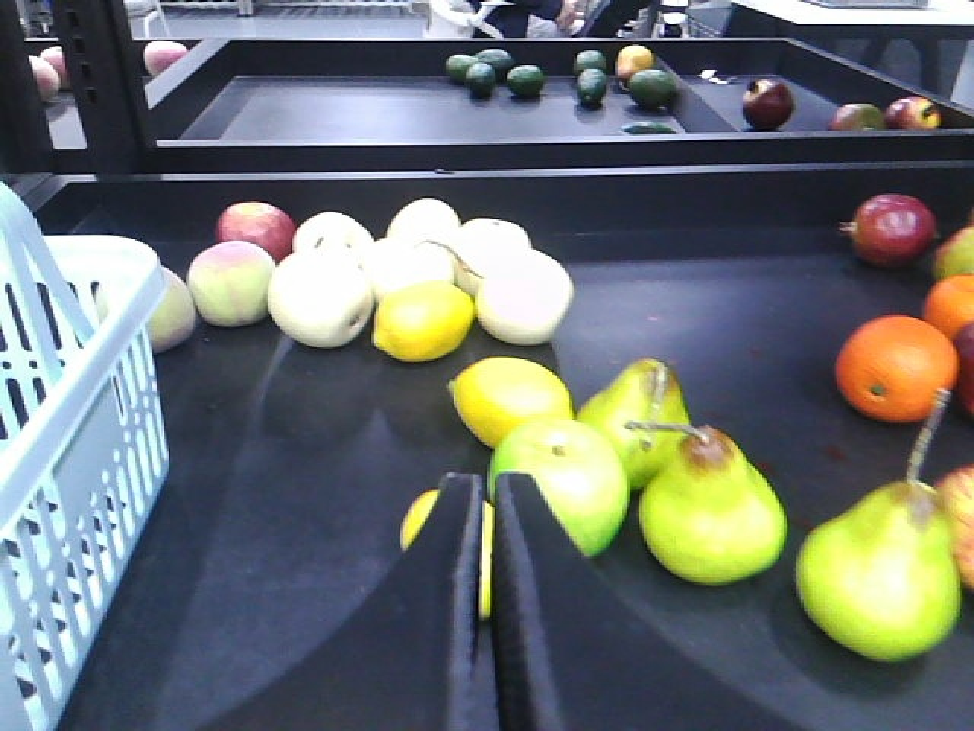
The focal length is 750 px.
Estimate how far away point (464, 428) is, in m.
0.555
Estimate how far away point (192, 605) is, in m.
0.415
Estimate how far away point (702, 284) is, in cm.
76.7
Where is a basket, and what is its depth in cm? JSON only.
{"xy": [55, 392], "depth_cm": 31.8}
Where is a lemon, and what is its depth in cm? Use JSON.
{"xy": [502, 392], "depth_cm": 50.2}
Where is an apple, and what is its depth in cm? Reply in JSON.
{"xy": [572, 463], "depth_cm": 41.7}
